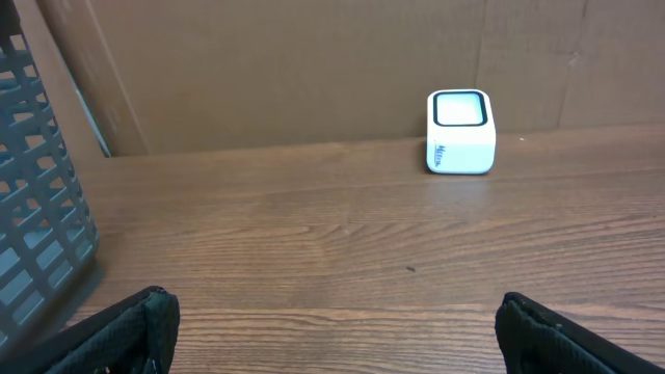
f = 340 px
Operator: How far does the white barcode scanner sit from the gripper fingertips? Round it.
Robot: 44 cm
